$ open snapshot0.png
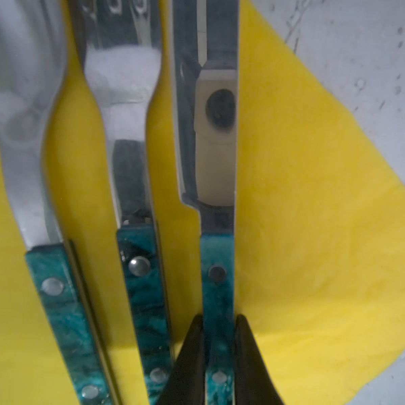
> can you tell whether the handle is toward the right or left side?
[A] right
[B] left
[B] left
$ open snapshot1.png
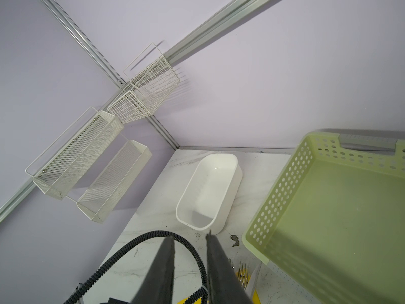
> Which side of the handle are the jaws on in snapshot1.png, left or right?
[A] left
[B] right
[A] left
